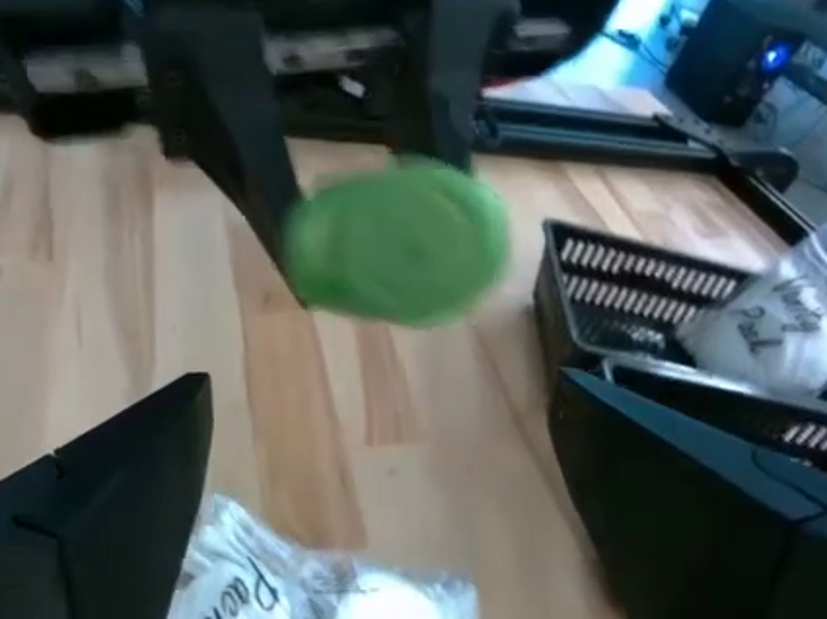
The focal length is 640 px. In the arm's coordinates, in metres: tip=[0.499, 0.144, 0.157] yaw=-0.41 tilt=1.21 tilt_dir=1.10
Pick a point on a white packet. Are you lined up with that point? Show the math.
White packet: at (271, 596)
Where the gripper would land if lowered vertically: (397, 405)
Gap right in the image ≈ -0.011 m
Gap up in the image ≈ 0.025 m (as if seen from straight overhead; perspective puts the point's pixel below the landing spot)
Image right, in the arm's axes = (cos(yaw), sin(yaw)) = (cos(-0.41), sin(-0.41)) = (0.917, -0.399)
Image up, in the arm's axes = (-sin(yaw), cos(yaw)) = (0.399, 0.917)
Move = gap right × image right + gap up × image up = -0.011 × (0.917, -0.399) + 0.025 × (0.399, 0.917) = (0.000, 0.027) m
New position = tip + move = (0.499, 0.144) + (0.000, 0.027) = (0.499, 0.171) m
Length of the move = √(0.000² + 0.027²) = 0.027 m
Lined up (within 0.02 m)? 0.027 ≥ 0.02, so no
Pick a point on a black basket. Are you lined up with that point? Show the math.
Black basket: at (808, 429)
Where the gripper would land if lowered vertically: (397, 405)
Gap right in the image ≈ 0.253 m
Gap up in the image ≈ 0.123 m (as if seen from straight overhead; perspective puts the point's pixel below the landing spot)
Image right, in the arm's axes = (cos(yaw), sin(yaw)) = (cos(-0.41), sin(-0.41)) = (0.917, -0.399)
Image up, in the arm's axes = (-sin(yaw), cos(yaw)) = (0.399, 0.917)
Move = gap right × image right + gap up × image up = 0.253 × (0.917, -0.399) + 0.123 × (0.399, 0.917) = (0.281, 0.012) m
New position = tip + move = (0.499, 0.144) + (0.281, 0.012) = (0.780, 0.156) m
Length of the move = √(0.281² + 0.012²) = 0.281 m
Lined up (within 0.02 m)? 0.281 ≥ 0.02, so no
